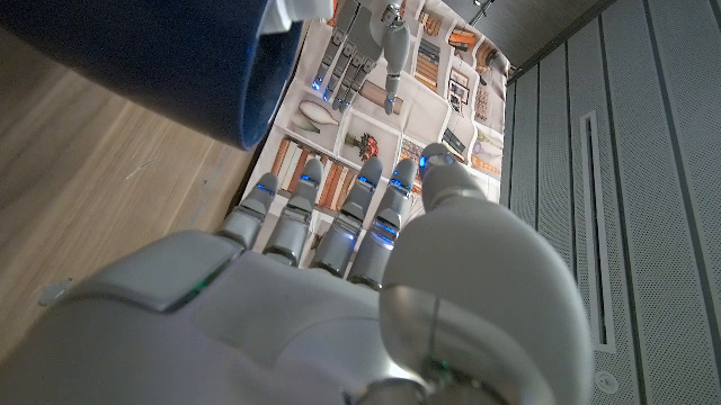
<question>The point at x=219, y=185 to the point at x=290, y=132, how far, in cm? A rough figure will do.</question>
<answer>~28 centimeters</answer>
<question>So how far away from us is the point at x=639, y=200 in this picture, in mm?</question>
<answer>~1114 millimeters</answer>
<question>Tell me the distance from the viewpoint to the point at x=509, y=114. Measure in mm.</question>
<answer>~2102 millimeters</answer>
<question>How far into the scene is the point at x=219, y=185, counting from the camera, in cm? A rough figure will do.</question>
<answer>~47 centimeters</answer>
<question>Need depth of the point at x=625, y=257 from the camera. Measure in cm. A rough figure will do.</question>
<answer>~108 centimeters</answer>
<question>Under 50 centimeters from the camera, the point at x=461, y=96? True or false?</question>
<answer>false</answer>
